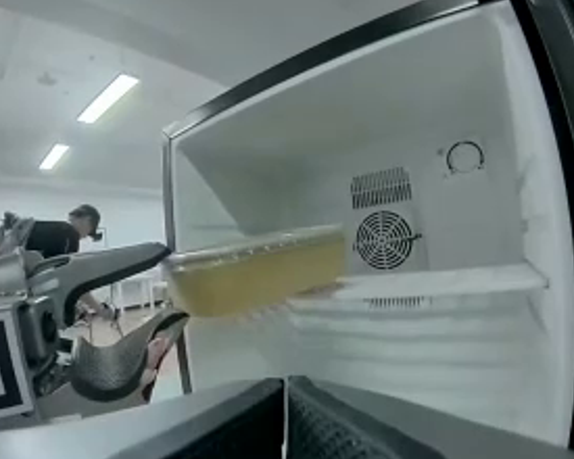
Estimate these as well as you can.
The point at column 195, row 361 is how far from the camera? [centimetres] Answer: Approximately 35.5 cm
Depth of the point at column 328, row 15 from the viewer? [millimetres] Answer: Approximately 2186 mm
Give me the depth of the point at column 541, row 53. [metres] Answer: Approximately 0.143 m
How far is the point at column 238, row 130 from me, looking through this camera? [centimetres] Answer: Approximately 34.0 cm
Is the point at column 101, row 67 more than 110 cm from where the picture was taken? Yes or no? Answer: Yes
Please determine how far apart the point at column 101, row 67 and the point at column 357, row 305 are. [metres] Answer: Approximately 3.286 m
